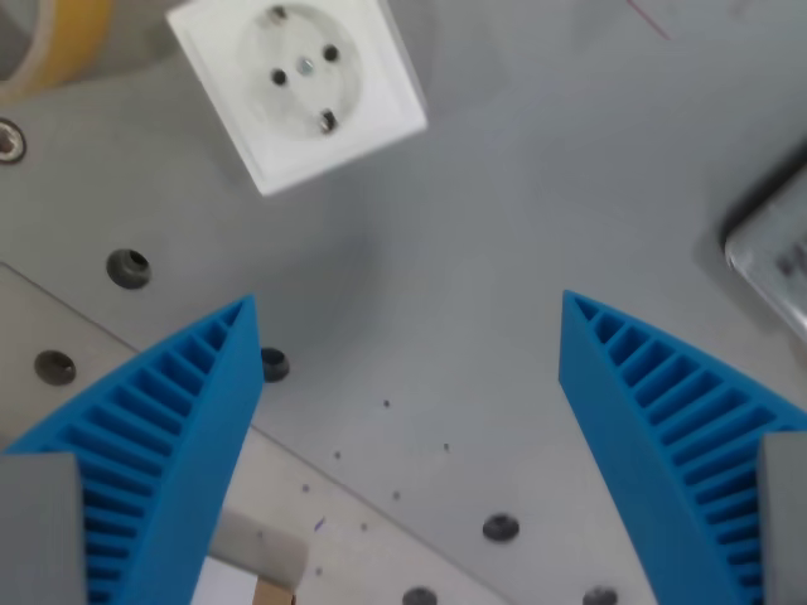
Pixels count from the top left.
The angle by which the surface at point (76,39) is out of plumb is 1 degree.
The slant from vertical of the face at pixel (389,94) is 86 degrees.
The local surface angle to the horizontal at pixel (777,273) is 4 degrees.
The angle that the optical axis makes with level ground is 66 degrees.
